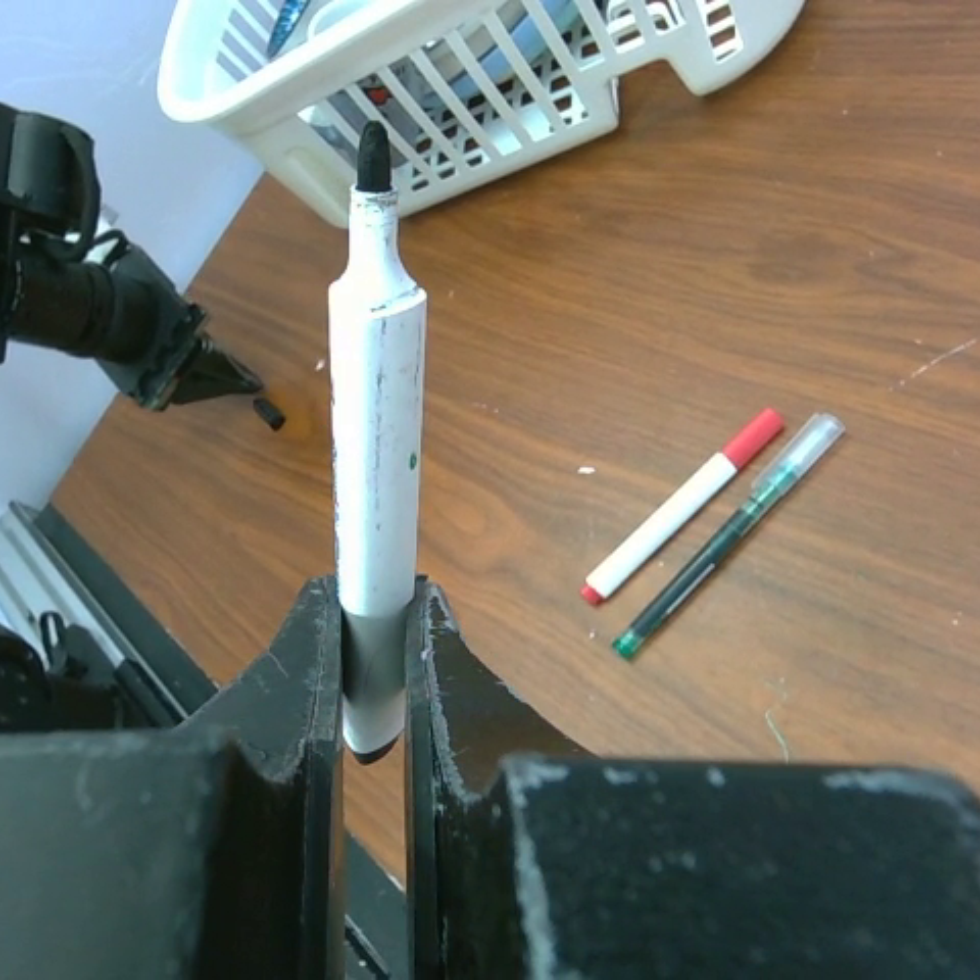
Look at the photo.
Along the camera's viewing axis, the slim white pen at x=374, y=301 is 3.9 in out.
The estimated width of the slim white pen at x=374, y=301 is 0.5 in.
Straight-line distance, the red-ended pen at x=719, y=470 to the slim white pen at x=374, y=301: 12.4 in.
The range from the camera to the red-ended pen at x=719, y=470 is 14.7 in.
